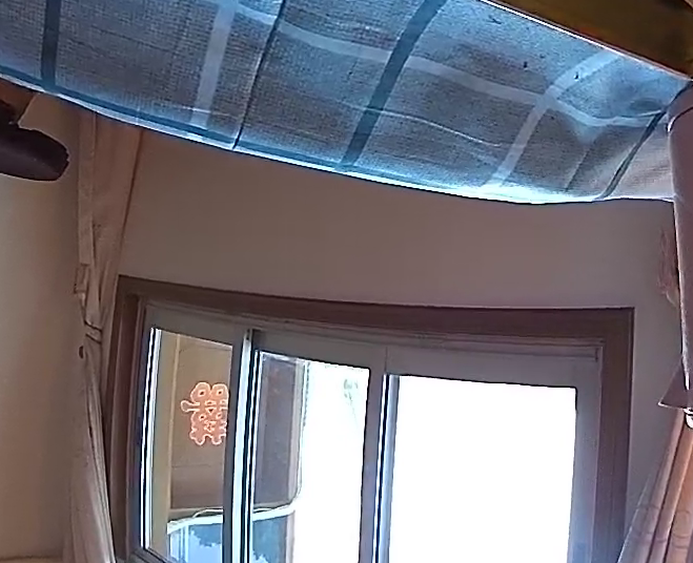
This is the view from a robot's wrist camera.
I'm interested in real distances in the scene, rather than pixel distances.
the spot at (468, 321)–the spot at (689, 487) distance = 0.58 m
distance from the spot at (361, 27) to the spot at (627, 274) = 0.93 m
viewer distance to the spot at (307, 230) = 1.69 m
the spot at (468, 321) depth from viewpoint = 1.33 m
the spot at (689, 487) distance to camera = 0.89 m
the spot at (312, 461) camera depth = 1.75 m
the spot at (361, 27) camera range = 0.33 m
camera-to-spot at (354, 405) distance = 1.66 m
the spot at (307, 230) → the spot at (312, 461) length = 0.64 m
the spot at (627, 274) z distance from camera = 1.10 m
